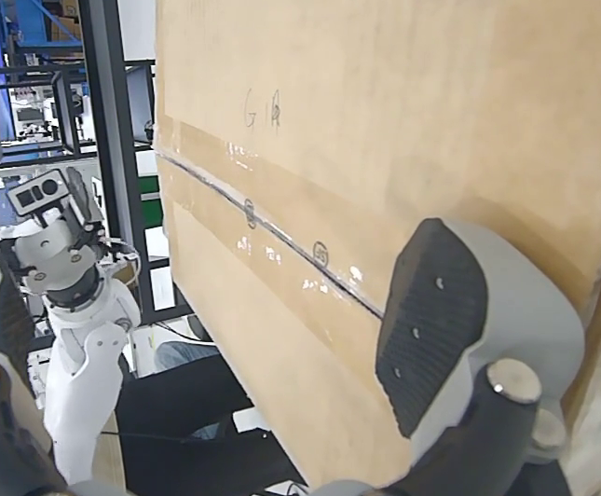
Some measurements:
Query: Camera distance of the box near <403, 81>?
A) 7.3 inches
B) 12.0 inches
C) 4.4 inches
Result: C
Query: Could you tell me how far apart the spot at <361, 371> and the spot at <506, 459> really are?
A) 3.5 inches
B) 6.6 inches
Result: A
Query: What distance is the spot at <230, 267> from the camera at?
A) 15.6 inches
B) 25.9 inches
C) 5.7 inches
D) 9.4 inches
Result: D
Query: i need the depth for the spot at <116, 344>
A) 21.1 inches
B) 43.3 inches
Result: A
Query: what is distance between the box near <403, 81> and the spot at <230, 267>
A) 3.4 inches
B) 10.6 inches
C) 6.0 inches
Result: C
